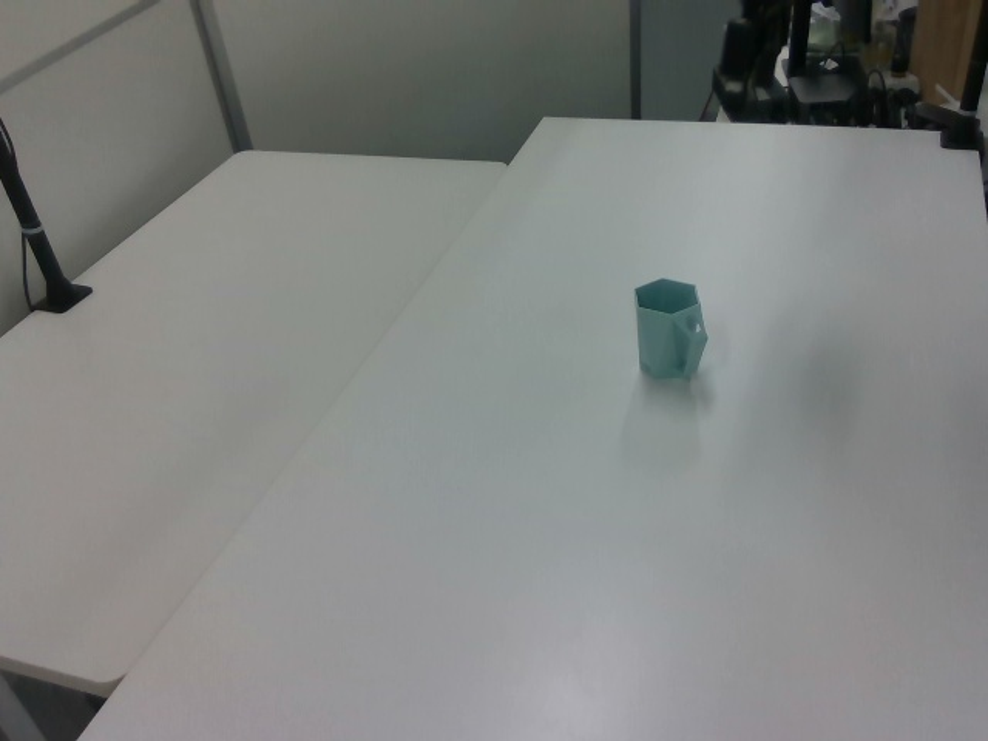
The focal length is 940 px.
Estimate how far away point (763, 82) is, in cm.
111.5
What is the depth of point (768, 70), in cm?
110.4
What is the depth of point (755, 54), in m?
1.018
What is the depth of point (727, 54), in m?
1.003
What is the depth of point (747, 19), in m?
1.004
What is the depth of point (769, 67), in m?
1.102
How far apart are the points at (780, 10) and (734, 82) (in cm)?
10.4
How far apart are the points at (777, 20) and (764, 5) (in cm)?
4.9
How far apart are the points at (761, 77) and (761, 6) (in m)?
0.127
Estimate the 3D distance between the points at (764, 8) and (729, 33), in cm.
5.0
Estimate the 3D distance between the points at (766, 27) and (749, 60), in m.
0.040
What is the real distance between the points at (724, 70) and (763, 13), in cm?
7.0
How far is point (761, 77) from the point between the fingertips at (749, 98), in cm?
4.5
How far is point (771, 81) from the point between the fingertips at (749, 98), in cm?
4.5
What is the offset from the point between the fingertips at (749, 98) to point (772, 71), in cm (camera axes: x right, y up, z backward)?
3.1, 3.5, -1.3
